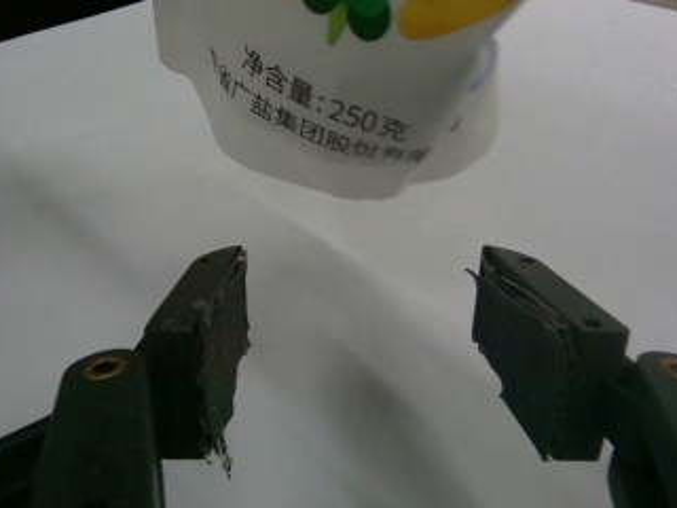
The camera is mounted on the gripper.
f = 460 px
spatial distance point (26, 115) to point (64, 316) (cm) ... 15.1
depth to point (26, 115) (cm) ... 24.3
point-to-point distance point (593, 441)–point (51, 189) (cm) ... 22.0
